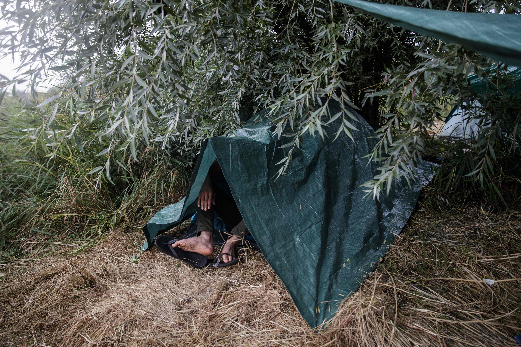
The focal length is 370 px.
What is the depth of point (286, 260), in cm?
216.8
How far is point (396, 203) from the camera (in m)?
2.843
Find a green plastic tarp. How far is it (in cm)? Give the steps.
Pixel: (305, 208)
Opposite edges: (195, 166), (393, 239)
Span in pixels = sqrt((393 - 195)^2 + (239 - 166)^2) = 211 px
Physical span: about 135.0 cm
Depth = focal length * physical span / span in pixels = 370 * 135.0 / 211 = 236.7 cm
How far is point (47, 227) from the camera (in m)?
2.954
